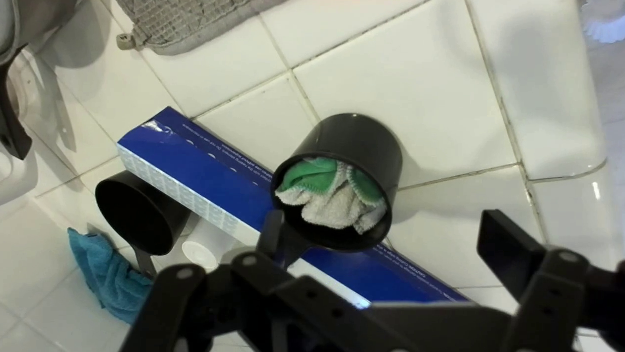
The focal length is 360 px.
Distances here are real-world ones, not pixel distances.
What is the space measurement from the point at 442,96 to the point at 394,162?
48 mm

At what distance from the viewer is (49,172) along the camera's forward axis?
0.459m

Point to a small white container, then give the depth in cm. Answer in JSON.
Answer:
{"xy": [205, 245], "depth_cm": 34.5}

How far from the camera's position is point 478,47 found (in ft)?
0.641

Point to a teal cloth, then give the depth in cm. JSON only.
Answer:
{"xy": [111, 274], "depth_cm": 52.0}

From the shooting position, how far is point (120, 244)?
20.07 inches

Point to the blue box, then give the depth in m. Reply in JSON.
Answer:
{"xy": [209, 168], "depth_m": 0.275}

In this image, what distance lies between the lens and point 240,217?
263 mm

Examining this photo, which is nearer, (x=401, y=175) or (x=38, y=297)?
(x=401, y=175)

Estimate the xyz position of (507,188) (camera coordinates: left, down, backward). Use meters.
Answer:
(-0.128, 0.008, -0.237)

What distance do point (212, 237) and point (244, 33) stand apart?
19.4 cm

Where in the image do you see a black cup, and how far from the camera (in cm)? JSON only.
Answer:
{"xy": [364, 141], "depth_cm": 21.8}

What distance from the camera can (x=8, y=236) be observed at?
0.495m

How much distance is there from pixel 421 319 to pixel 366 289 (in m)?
0.188

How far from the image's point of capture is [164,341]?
83mm

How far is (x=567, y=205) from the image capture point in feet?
0.748

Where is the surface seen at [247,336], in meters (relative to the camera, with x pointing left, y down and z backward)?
(0.020, 0.050, -0.113)

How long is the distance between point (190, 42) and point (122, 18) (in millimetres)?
60

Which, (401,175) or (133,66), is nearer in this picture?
(401,175)

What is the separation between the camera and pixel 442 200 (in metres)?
0.262

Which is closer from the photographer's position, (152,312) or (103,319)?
(152,312)
